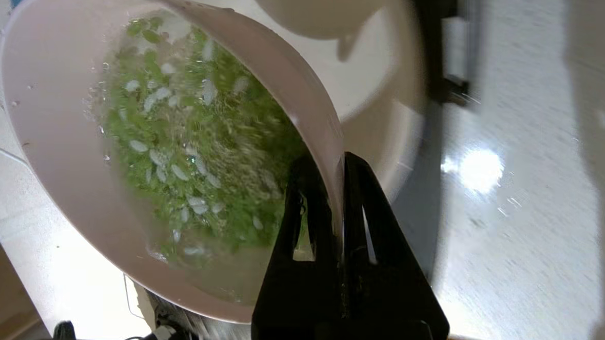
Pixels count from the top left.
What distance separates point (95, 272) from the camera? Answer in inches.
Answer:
It's about 26.2 inches away.
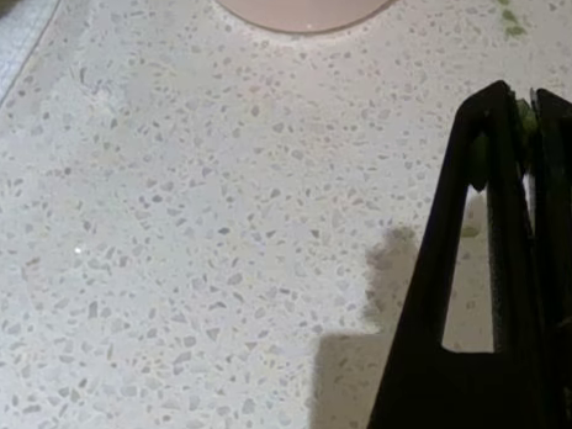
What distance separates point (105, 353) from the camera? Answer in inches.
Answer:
It's about 12.7 inches away.
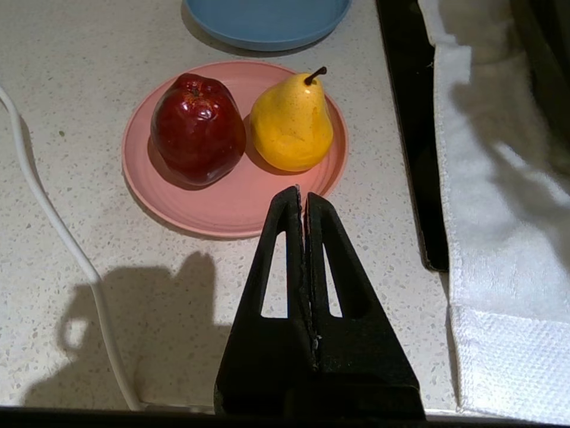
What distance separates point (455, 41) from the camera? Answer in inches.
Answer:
It's about 17.3 inches away.
